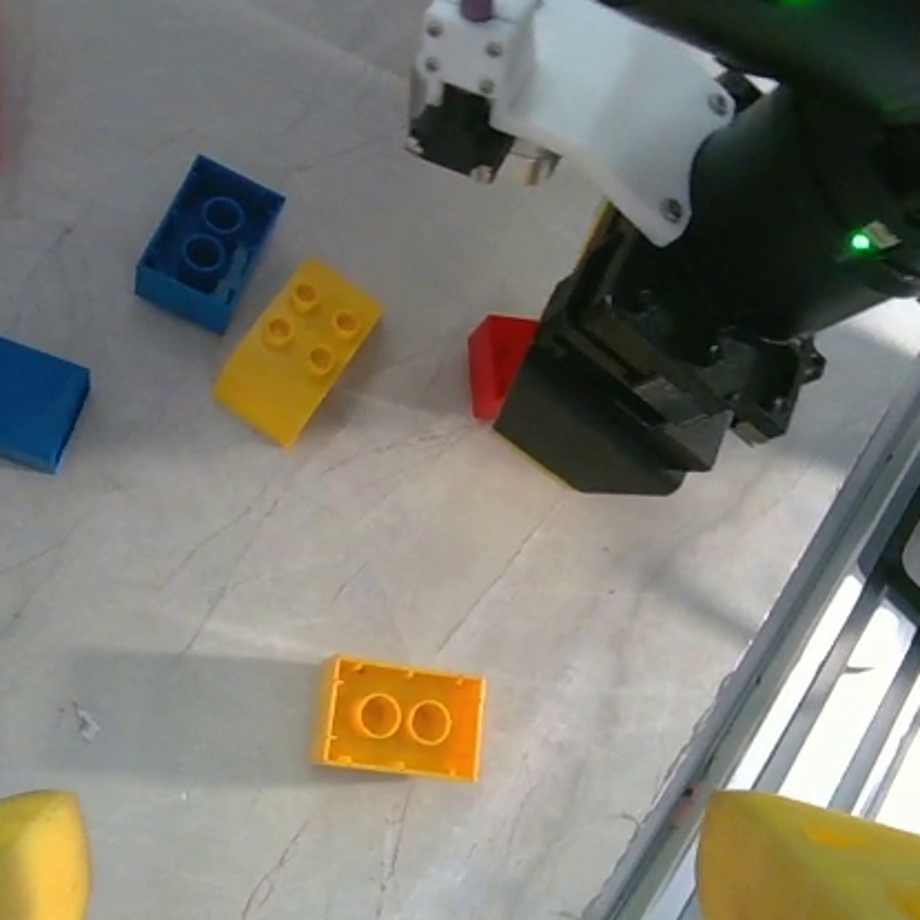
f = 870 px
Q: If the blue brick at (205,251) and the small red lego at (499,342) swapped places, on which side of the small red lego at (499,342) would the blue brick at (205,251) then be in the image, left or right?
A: right
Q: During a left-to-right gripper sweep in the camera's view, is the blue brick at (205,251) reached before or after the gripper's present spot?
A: before
